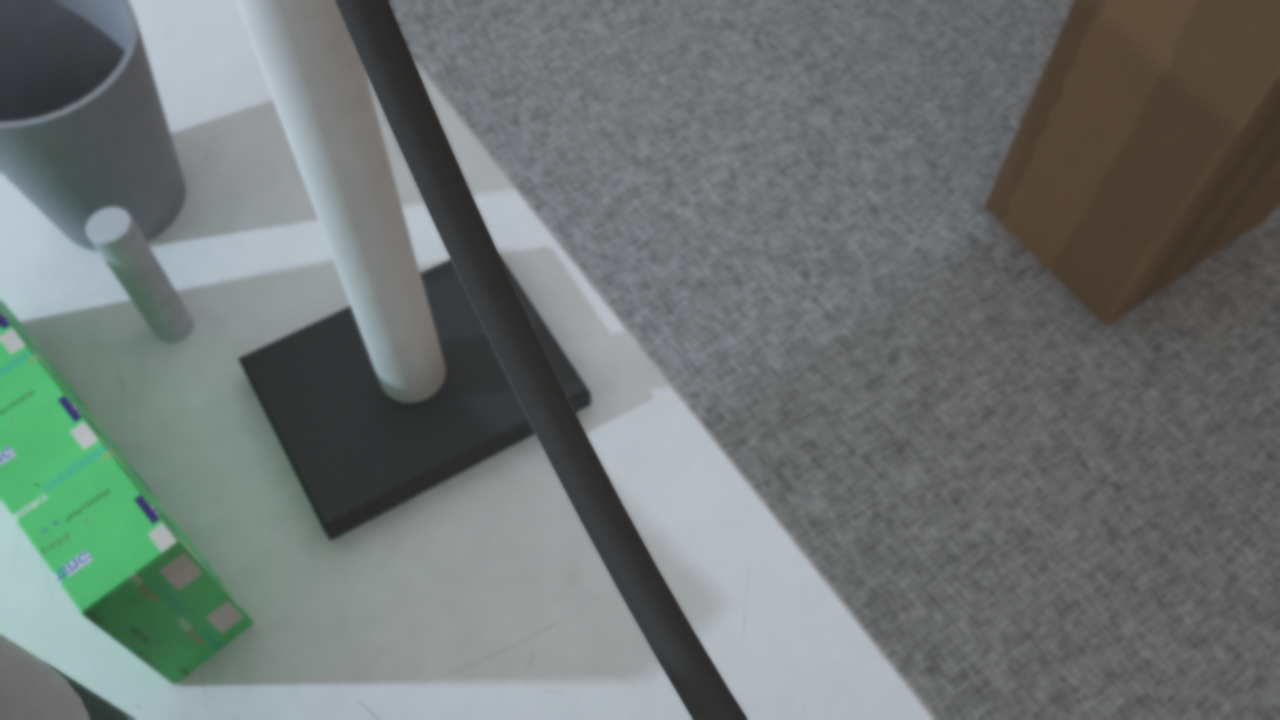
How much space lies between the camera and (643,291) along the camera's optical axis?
1.462 m

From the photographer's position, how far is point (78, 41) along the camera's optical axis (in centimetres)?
53.3

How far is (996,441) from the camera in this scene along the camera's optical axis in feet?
4.481

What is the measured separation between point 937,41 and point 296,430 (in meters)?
1.391

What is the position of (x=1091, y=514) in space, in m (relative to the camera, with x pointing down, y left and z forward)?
(0.173, -0.505, 1.323)

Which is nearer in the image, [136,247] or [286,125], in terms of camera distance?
[286,125]

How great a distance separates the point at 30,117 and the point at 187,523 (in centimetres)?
20.9

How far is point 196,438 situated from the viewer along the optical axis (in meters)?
0.513

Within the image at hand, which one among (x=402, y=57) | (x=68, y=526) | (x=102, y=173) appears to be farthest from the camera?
(x=102, y=173)

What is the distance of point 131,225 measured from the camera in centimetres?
47.1

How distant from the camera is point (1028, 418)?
1.381 m

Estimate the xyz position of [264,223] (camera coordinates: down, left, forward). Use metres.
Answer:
(-0.066, 0.181, 0.570)

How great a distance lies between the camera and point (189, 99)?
1.993ft

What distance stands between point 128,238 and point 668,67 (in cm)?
125.0

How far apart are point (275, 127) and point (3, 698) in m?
0.398

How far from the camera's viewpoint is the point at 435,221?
0.843ft

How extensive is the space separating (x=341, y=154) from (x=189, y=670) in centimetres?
22.4

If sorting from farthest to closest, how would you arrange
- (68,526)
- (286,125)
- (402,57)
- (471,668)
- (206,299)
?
(206,299)
(471,668)
(68,526)
(286,125)
(402,57)

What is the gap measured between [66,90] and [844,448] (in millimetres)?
978

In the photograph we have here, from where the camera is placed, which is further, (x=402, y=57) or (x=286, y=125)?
(x=286, y=125)

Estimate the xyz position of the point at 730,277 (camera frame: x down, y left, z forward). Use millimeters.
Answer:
(-103, -113, 1473)

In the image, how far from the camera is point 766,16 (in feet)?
5.561
